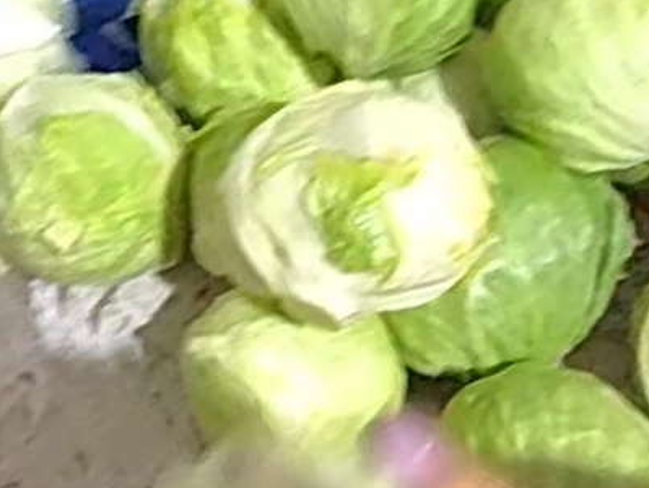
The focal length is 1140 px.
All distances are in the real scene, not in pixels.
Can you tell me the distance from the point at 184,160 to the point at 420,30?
0.138 meters

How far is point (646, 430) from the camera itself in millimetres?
527

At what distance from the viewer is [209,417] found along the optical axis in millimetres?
533

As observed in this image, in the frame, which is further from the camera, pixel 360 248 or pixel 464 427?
pixel 464 427

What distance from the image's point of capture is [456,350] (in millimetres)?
559

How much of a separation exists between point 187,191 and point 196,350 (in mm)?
102

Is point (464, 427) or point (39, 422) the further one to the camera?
point (39, 422)

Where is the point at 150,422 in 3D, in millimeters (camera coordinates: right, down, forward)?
(-93, 95, 605)

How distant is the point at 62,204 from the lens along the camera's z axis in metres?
0.555

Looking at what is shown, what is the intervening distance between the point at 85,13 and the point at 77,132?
0.312ft

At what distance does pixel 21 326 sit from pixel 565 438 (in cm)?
30.1

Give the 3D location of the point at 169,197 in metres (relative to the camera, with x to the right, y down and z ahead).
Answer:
(-0.080, -0.024, 0.589)

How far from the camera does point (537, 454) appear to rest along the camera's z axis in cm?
49.6

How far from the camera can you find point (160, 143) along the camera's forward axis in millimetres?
582

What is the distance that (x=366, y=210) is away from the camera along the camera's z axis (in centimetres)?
46.7

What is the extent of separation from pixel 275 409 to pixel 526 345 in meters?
0.131

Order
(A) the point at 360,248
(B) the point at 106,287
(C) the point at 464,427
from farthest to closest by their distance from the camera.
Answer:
(B) the point at 106,287 > (C) the point at 464,427 > (A) the point at 360,248

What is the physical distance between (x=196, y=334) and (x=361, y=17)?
177mm

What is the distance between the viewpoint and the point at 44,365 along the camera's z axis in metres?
0.613

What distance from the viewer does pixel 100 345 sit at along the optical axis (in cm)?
62.1

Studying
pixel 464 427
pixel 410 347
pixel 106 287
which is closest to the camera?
pixel 464 427

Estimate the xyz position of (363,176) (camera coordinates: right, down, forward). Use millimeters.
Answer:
(16, -28, 469)

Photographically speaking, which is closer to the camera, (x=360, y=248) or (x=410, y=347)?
(x=360, y=248)
